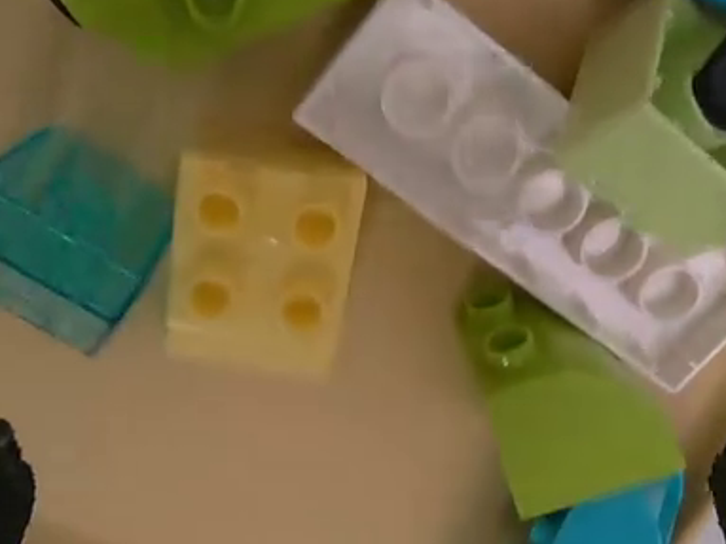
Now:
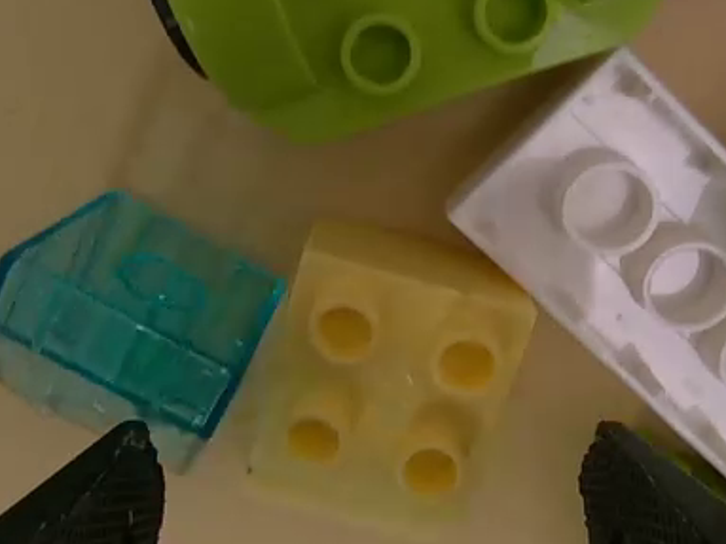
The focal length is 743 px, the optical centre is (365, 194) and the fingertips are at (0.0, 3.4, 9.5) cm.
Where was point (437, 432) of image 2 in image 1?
[302, 282]
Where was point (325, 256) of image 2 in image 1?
[197, 159]
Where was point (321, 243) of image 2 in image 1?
[193, 149]
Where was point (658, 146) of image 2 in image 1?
[450, 49]
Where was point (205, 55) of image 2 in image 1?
[78, 10]
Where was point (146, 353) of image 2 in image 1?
[68, 255]
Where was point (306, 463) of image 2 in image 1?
[207, 316]
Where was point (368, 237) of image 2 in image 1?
[236, 142]
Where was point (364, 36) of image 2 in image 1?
out of view
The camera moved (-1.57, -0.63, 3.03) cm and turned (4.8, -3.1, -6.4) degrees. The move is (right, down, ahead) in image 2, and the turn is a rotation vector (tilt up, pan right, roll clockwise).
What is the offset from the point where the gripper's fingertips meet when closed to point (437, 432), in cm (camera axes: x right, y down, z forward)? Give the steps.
In image 1: (302, 282)
Lens distortion: small
With the camera's turn undone = (302, 282) rotated by (-4.8, 3.1, 6.4) degrees = (329, 340)
Disparity in x = 329 - 437 = -108 px
Pixels from centre = 329 - 365 = -36 px
Depth = (focal length * move right - pixels from centre * move ahead) / disparity = (743 * (-1.57) - (-36) * 3.03) / (-108) = (-1166.51 - (-109.08)) / (-108) = -1057.43 / (-108) = 9.8 cm
Right of the camera = (x - centre x) * depth / focal length = (437 - 365) * 9.8 / 743 = 0.9 cm
Down from the camera = (y - centre y) * depth / focal length = (432 - 194) * 9.8 / 743 = 3.1 cm
From the fingertips = (right, down, depth) - fingertips = (0.9, 3.1, 9.8) - (0.0, 3.4, 9.5) = (0.9, -0.3, 0.3) cm
Would the fingertips close on that exact spot? yes
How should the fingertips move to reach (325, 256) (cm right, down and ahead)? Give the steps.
In image 1: (197, 159)
Lens distortion: small
With the camera's turn undone = (197, 159) rotated by (-4.8, 3.1, 6.4) degrees = (240, 205)
Disparity in x = 240 - 325 = -85 px
Pixels from centre = 240 - 365 = -125 px
Depth = (focal length * move right - pixels from centre * move ahead) / disparity = (743 * (-1.57) - (-125) * 3.03) / (-85) = (-1166.51 - (-378.75)) / (-85) = -787.76 / (-85) = 9.3 cm
Right of the camera = (x - centre x) * depth / focal length = (325 - 365) * 9.3 / 743 = -0.5 cm
Down from the camera = (y - centre y) * depth / focal length = (256 - 194) * 9.3 / 743 = 0.8 cm
From the fingertips = (right, down, depth) - fingertips = (-0.5, 0.8, 9.3) - (0.0, 3.4, 9.5) = (-0.5, -2.6, -0.2) cm
Would the fingertips close on that exact spot? no
